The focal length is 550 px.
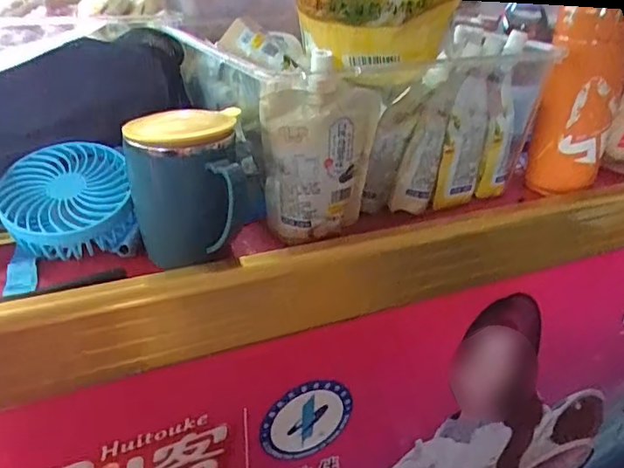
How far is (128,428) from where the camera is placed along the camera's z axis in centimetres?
41.1

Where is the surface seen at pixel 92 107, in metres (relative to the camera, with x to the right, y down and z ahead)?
(-0.182, -0.105, 0.457)

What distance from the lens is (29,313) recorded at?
0.331 m

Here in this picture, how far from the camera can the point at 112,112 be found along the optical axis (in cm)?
45.2

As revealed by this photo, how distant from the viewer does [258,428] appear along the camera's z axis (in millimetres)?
474

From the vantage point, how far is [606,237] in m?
0.554

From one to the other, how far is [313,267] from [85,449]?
8.39 inches

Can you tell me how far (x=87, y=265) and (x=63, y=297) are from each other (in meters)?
0.067

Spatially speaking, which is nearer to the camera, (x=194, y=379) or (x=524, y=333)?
(x=194, y=379)

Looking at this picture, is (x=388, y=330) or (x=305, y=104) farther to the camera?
(x=388, y=330)

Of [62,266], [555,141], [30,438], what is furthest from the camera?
[555,141]

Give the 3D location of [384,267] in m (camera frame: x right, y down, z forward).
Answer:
(0.058, 0.027, 0.435)

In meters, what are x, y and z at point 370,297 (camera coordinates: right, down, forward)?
(0.047, 0.051, 0.441)

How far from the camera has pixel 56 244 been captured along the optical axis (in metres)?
0.397

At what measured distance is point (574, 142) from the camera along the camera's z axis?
520 mm

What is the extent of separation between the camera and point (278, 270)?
0.390 meters

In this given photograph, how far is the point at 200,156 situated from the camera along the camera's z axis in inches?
14.82

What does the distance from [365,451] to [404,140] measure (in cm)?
31.0

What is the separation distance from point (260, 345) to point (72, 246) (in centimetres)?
15.6

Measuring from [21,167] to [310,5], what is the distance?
0.270 meters

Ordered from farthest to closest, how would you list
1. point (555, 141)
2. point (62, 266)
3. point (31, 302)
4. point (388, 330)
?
point (555, 141) → point (388, 330) → point (62, 266) → point (31, 302)

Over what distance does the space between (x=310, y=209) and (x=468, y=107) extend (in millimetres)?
164
